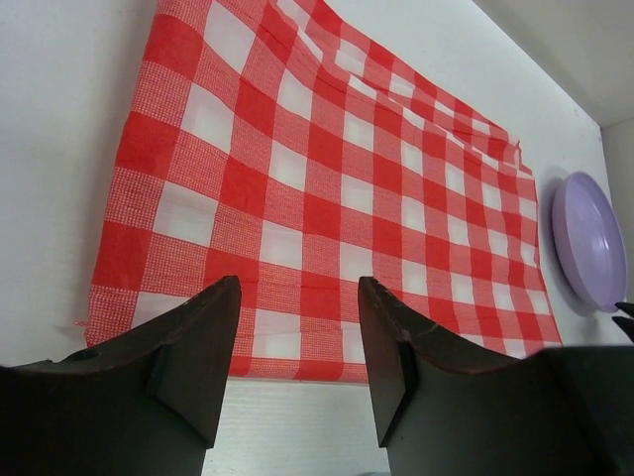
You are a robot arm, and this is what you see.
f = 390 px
Relative to the hand, does the cloth @ (291,161) fall on the left or right?
left
Along the gripper's pointing direction, how far is the fingertip plane from the cloth @ (291,161)?
0.124 meters
